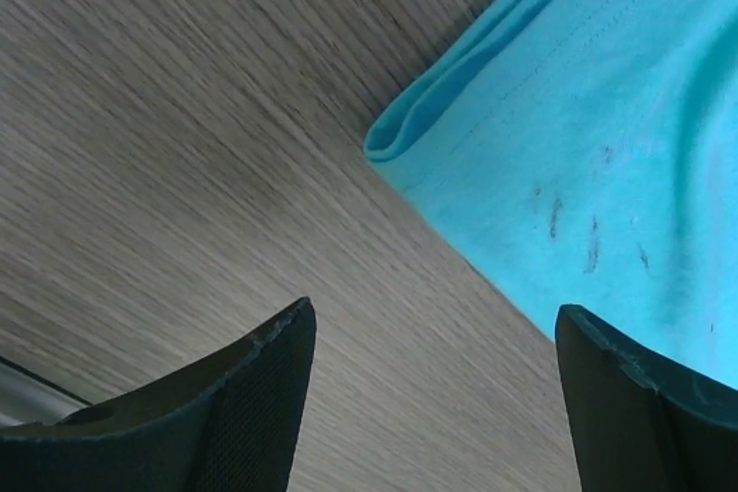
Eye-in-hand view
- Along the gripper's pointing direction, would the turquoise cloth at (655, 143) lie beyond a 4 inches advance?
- No.
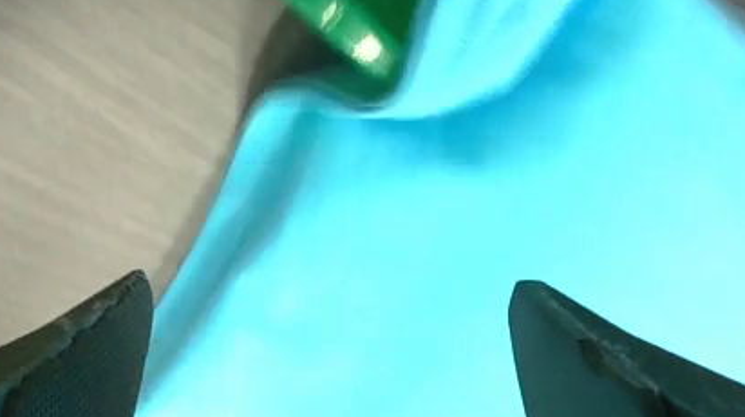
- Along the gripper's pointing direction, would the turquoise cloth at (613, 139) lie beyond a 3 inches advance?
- Yes.
